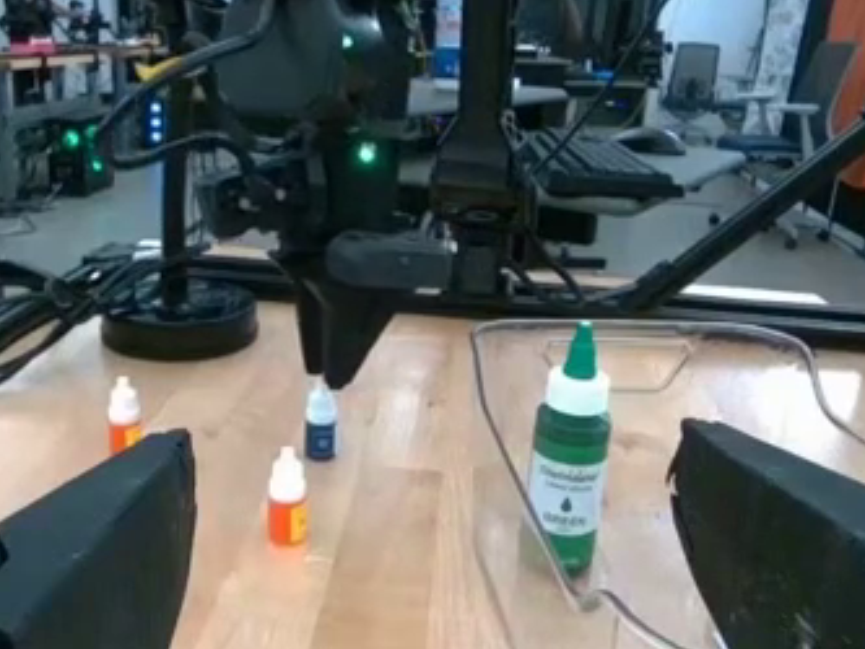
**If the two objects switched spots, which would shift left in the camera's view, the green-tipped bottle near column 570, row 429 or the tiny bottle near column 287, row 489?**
the green-tipped bottle

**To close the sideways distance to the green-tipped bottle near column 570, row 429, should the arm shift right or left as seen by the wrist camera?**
right

